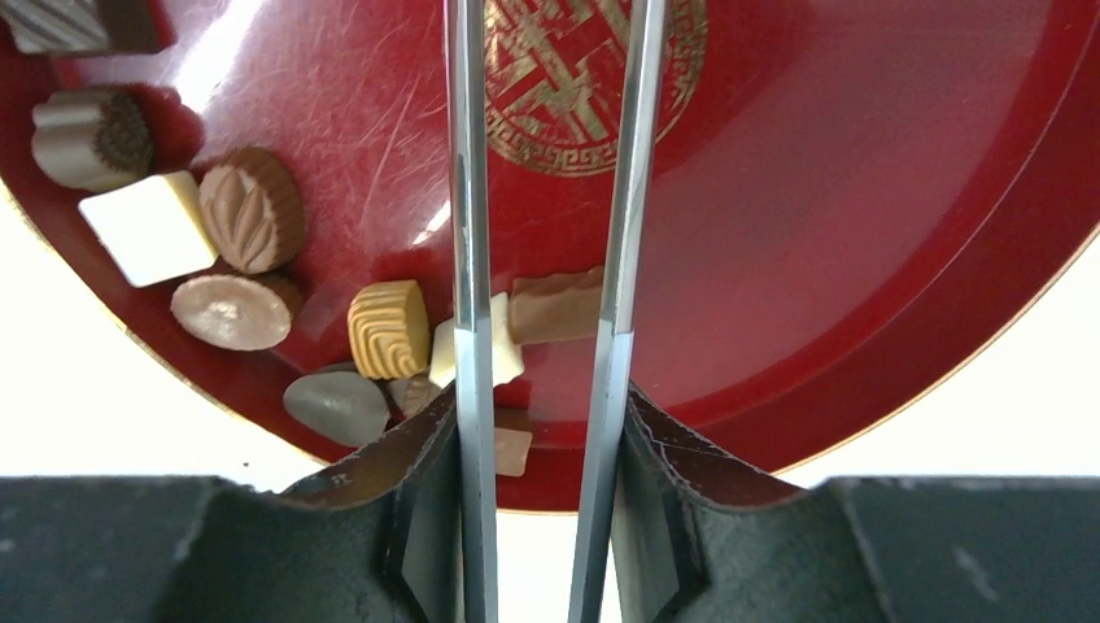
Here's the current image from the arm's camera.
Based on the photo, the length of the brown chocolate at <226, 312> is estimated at 0.038 m.
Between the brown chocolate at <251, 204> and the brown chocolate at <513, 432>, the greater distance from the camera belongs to the brown chocolate at <513, 432>.
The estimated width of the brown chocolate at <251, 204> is 0.027 m.
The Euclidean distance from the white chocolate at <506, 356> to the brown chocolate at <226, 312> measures 0.085 m.
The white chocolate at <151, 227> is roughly 0.029 m across.
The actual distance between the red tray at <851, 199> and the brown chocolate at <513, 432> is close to 0.132 m.
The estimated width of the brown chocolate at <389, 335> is 0.023 m.
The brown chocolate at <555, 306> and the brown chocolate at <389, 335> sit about 0.049 m from each other.
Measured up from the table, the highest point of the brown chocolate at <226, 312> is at 0.022 m.
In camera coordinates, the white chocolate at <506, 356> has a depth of 0.169 m.
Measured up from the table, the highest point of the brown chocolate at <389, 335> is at 0.031 m.
